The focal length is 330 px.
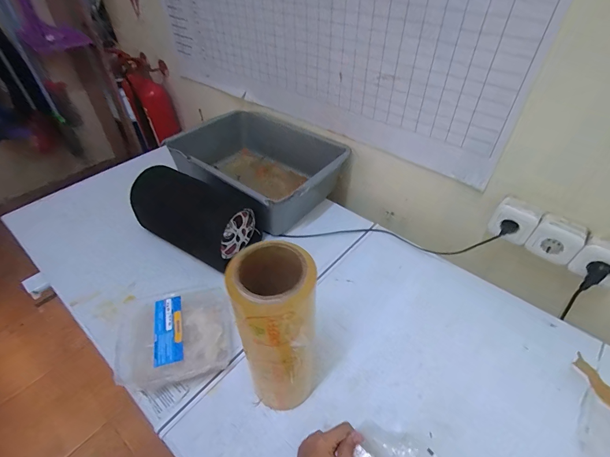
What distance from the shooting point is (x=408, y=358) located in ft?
2.064

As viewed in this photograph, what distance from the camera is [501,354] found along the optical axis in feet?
2.076

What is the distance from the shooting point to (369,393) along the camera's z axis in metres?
0.580

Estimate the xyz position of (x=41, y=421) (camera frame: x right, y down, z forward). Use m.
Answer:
(-1.161, 0.852, 1.440)

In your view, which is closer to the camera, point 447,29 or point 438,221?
point 447,29

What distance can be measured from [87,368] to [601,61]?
2.016m

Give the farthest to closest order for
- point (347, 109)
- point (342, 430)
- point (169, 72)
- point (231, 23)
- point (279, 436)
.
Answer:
point (169, 72)
point (231, 23)
point (347, 109)
point (279, 436)
point (342, 430)

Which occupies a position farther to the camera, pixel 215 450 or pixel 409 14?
pixel 409 14

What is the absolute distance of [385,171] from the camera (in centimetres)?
91.7

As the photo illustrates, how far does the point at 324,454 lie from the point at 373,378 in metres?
0.177

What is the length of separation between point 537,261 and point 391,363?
46.6 cm

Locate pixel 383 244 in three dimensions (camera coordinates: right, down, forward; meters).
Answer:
(0.203, 0.043, 0.845)

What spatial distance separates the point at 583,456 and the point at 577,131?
52.8 centimetres

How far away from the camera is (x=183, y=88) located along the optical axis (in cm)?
133.1

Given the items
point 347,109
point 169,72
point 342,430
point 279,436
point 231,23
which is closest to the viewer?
point 342,430

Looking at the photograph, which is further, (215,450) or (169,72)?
(169,72)

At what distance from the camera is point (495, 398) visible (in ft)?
1.904

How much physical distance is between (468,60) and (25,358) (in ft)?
6.680

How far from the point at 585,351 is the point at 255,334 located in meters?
0.660

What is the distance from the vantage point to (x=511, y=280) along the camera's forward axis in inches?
32.34

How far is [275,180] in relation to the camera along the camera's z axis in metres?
1.021

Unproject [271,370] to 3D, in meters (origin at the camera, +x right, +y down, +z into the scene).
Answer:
(-0.048, 0.200, 0.459)

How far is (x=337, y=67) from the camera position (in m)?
0.822
